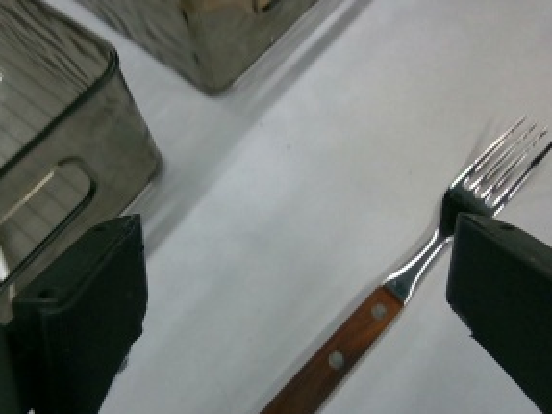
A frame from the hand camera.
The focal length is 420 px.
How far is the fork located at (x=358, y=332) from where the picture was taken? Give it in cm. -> 17.5
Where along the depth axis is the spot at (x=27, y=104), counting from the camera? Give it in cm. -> 22.0
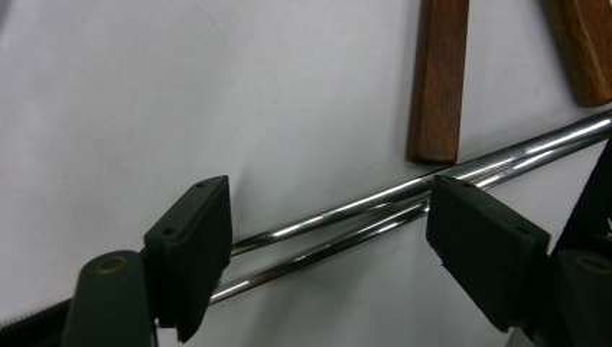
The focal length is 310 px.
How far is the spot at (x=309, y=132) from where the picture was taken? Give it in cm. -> 11.1
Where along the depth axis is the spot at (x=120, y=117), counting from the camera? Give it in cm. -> 10.9
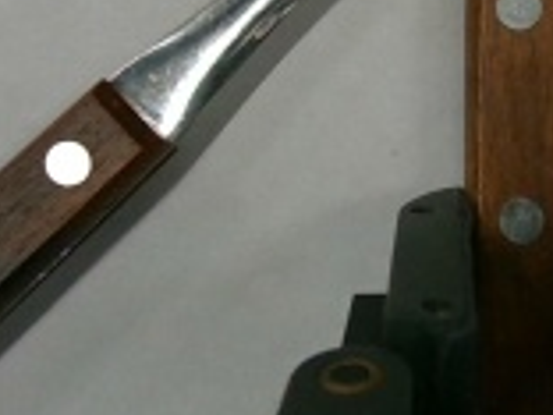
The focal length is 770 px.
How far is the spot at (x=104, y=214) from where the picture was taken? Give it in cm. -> 11.4
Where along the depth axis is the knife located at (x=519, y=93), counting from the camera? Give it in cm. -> 8.4
